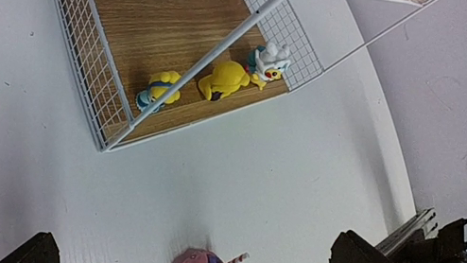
<question>Which side of the gripper, right or left, faces toward the bottom tier in the camera image? Format: JSON</question>
<answer>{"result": "left"}</answer>
<question>If the gripper closed right now aiming at the bottom tier, on which side of the gripper, from the camera's view, would the bottom tier be left behind, right or left? Format: JSON</question>
<answer>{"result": "left"}</answer>
